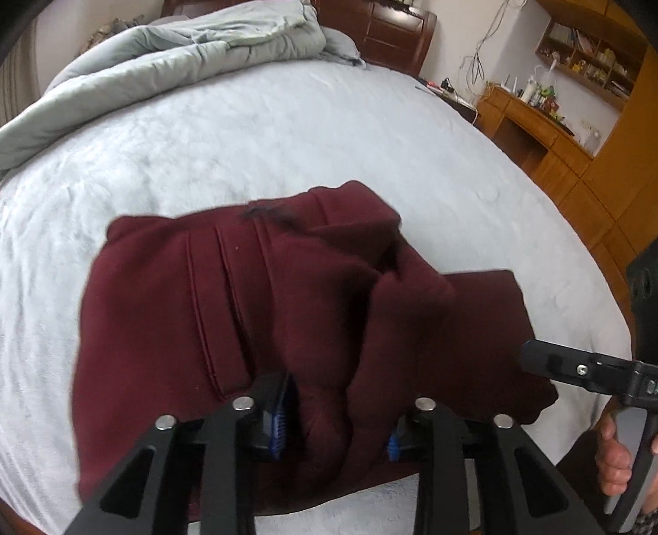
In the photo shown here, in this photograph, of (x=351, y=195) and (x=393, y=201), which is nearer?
(x=351, y=195)

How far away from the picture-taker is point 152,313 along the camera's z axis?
11.2 cm

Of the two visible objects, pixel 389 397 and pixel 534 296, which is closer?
pixel 389 397

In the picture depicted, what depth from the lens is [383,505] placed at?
11.4 centimetres

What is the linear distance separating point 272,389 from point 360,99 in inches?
32.11

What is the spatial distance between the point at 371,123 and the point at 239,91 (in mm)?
352

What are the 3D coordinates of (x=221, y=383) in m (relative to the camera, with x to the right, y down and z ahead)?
(-0.045, 0.048, 0.099)

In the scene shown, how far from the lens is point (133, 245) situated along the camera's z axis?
137 millimetres

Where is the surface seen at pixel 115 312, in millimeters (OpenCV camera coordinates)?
(-114, 21, 108)

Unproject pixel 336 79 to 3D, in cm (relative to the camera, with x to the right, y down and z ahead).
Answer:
(2.5, -68.7, 80.5)

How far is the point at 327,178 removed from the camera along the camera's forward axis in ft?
1.119

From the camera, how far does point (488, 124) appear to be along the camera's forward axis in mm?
1621

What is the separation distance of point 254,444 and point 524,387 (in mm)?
202

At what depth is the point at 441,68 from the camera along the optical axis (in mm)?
1489

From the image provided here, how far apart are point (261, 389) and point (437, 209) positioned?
1.112 feet

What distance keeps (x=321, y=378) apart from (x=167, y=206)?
245 millimetres

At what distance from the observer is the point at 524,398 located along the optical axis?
0.150m

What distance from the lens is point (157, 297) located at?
118 mm

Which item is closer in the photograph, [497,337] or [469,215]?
[497,337]

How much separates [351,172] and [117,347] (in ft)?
1.141

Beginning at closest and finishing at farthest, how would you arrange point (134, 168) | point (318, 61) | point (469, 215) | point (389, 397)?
point (389, 397) → point (134, 168) → point (469, 215) → point (318, 61)

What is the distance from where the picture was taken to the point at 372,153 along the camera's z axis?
0.431 metres

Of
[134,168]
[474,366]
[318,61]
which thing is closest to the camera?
[474,366]
